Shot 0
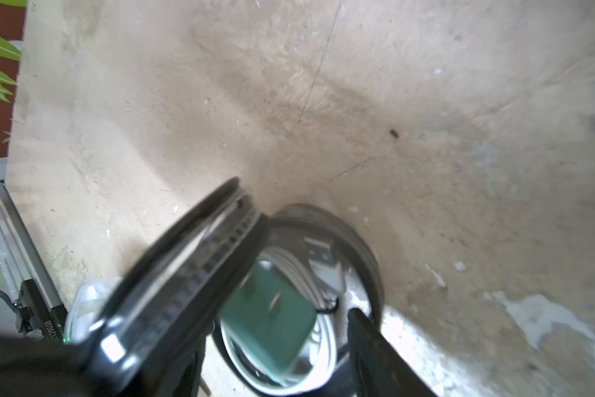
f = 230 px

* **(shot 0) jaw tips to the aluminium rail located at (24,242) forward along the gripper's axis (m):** 0.21
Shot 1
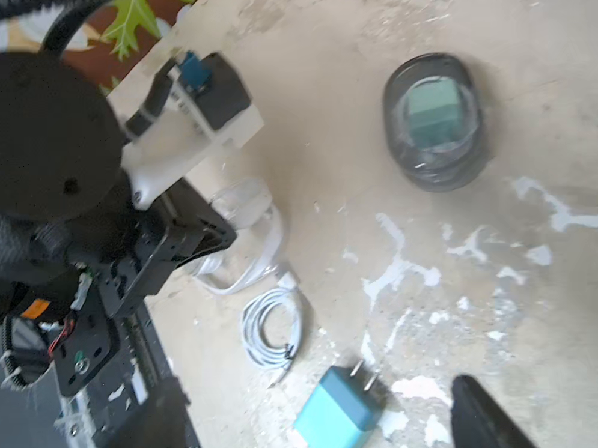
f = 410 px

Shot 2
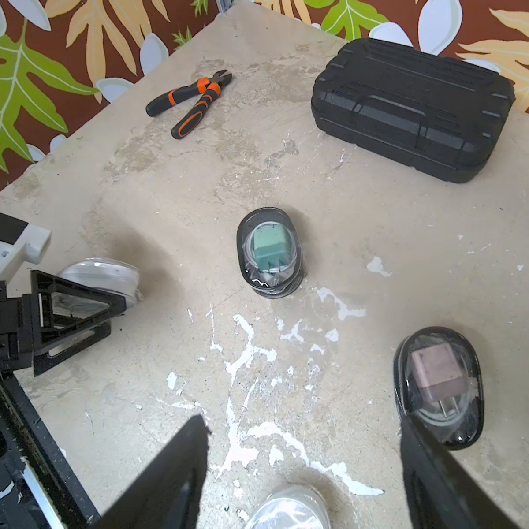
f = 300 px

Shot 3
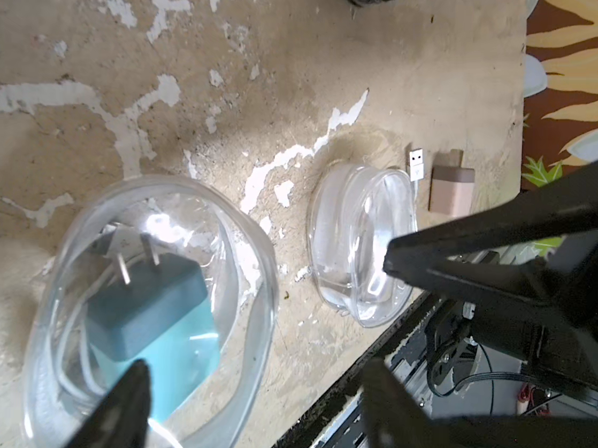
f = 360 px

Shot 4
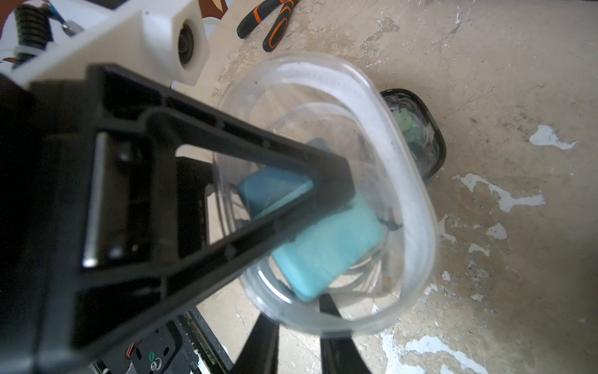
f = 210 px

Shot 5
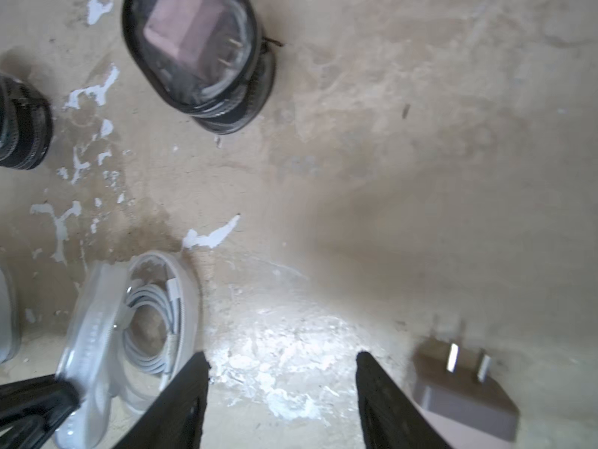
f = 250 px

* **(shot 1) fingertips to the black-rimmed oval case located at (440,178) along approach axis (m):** 0.21
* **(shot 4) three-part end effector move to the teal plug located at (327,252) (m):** right by 0.01, up by 0.04, back by 0.01
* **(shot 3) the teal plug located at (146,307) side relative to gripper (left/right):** left
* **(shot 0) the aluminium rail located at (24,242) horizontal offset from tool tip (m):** left by 0.37
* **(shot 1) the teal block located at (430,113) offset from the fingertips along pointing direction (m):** 0.24
